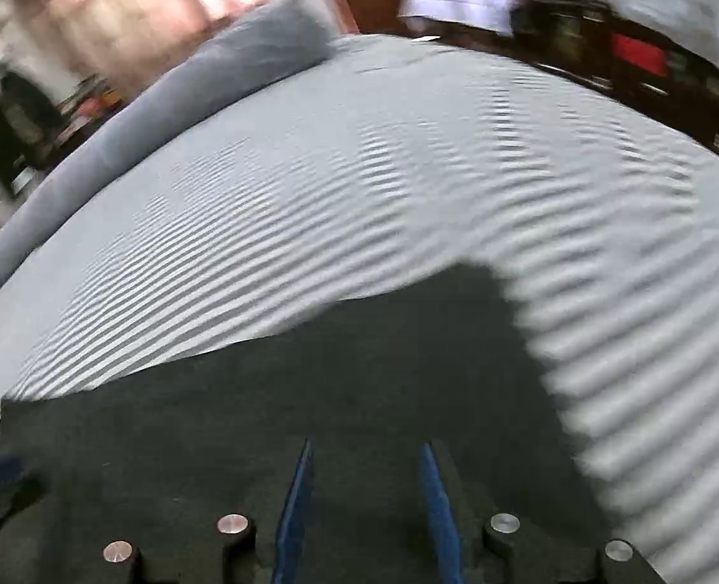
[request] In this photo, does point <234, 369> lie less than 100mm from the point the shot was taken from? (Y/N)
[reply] N.
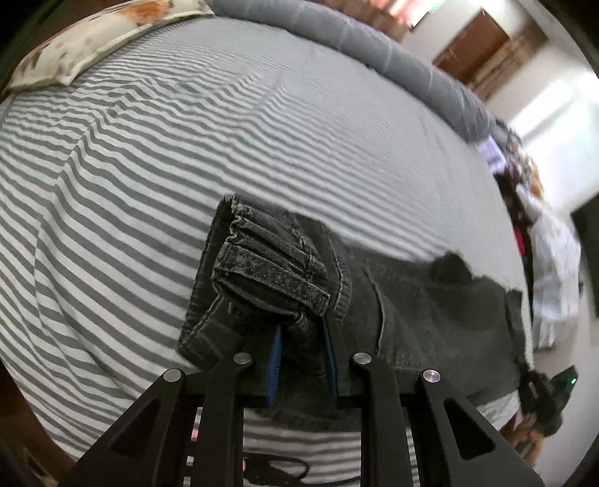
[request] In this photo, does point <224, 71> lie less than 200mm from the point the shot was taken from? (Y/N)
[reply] N.
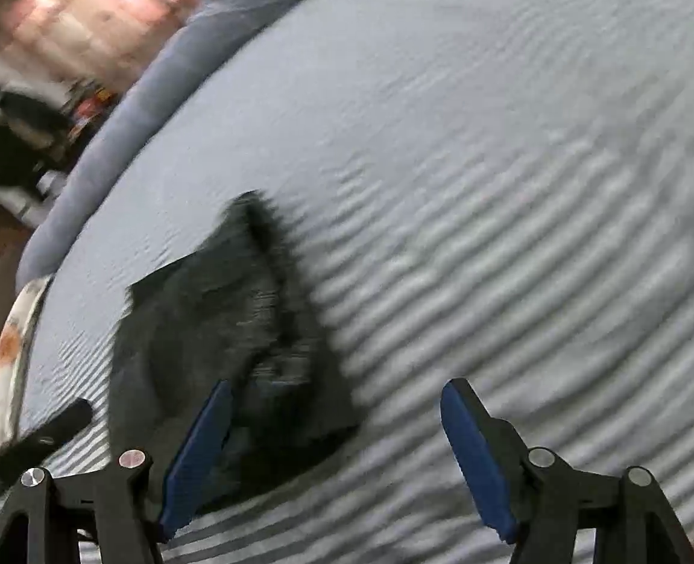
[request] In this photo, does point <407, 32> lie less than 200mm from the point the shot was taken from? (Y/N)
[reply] N.
